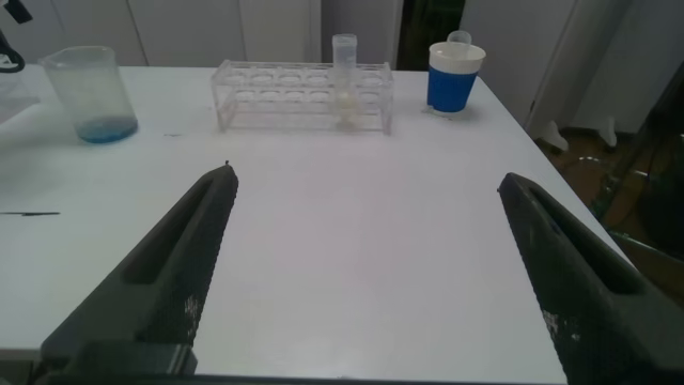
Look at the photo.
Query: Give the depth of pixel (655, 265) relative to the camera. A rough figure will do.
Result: About 119 centimetres from the camera.
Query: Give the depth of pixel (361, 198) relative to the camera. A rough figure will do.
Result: About 38 centimetres from the camera.
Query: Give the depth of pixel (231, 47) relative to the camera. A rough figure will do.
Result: About 135 centimetres from the camera.
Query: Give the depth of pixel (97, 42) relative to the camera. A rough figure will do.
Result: About 129 centimetres from the camera.
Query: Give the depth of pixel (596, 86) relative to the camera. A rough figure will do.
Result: About 171 centimetres from the camera.
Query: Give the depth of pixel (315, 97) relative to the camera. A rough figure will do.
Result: About 48 centimetres from the camera.
